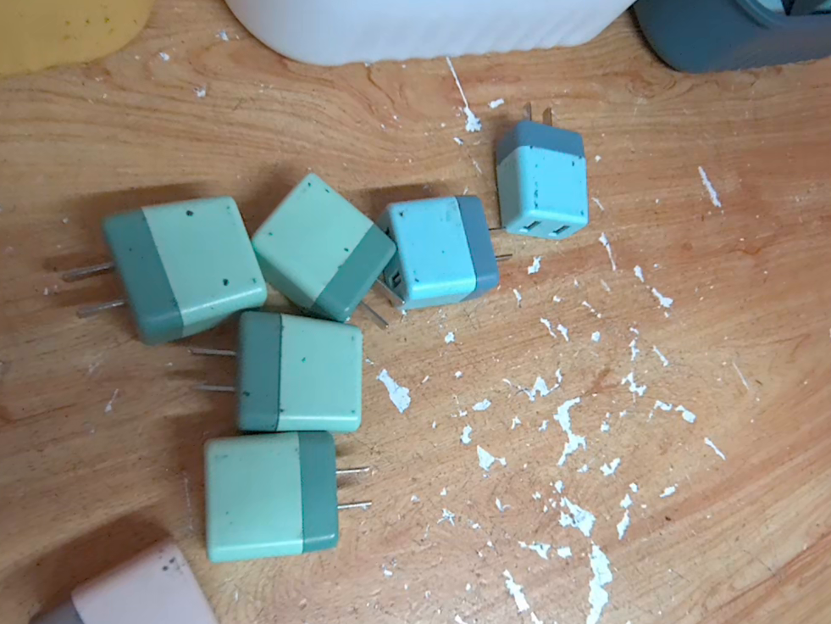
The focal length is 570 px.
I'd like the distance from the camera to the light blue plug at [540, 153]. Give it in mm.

278 millimeters

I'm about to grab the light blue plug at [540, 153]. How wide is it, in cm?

4.4 centimeters

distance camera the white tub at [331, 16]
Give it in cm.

21.9 centimeters

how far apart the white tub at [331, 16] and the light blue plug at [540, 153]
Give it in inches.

4.4 inches

